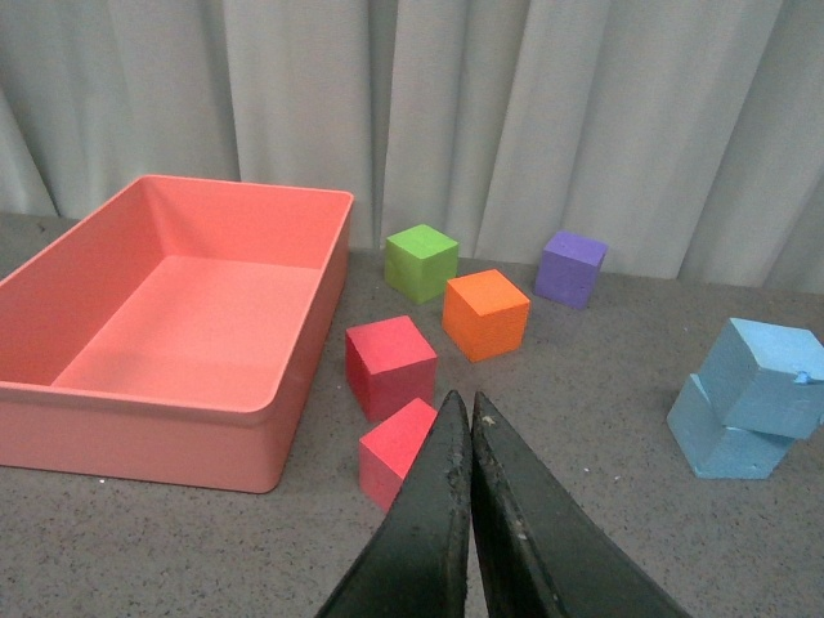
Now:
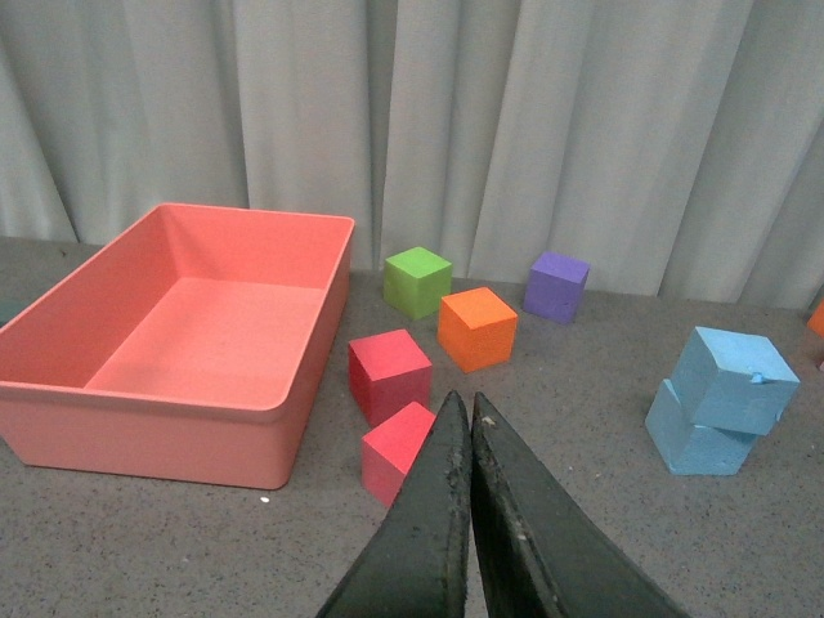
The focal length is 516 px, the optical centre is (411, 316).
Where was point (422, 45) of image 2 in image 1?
[429, 0]
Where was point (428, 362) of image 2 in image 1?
[432, 353]
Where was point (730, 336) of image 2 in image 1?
[769, 329]
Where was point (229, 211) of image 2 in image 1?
[219, 184]
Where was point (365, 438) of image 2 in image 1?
[362, 440]
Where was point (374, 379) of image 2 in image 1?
[373, 372]
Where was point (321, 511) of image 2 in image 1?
[314, 518]
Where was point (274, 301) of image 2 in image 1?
[267, 283]
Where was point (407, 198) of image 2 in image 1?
[410, 172]
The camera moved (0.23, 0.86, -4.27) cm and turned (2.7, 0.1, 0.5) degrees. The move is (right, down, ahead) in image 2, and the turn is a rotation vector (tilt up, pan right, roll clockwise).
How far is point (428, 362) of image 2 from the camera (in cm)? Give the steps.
Same point in image 1: (432, 353)
Lens distortion: small
With the camera's turn undone = (432, 353) rotated by (-2.7, -0.1, -0.5) degrees = (432, 377)
Shift in y = 377 - 362 = 15 px
Pixels from centre = 377 - 316 = 61 px
Depth = (focal length · move down - pixels from centre · move ahead) / shift = (516 · 0.86 - 61 · (-4.27)) / 15 = (443.76 - (-260.47)) / 15 = 704.23 / 15 = 46.9 cm
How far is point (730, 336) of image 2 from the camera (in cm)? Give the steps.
Same point in image 1: (769, 329)
Lens distortion: small
With the camera's turn undone = (769, 329) rotated by (-2.7, -0.1, -0.5) degrees = (769, 350)
Shift in x = 769 - 730 = 39 px
Pixels from centre = 769 - 411 = 358 px
Depth = (focal length · move right - pixels from centre · move ahead) / shift = (516 · 0.23 - 358 · (-4.27)) / 39 = (118.68 - (-1528.66)) / 39 = 1647.34 / 39 = 42.2 cm
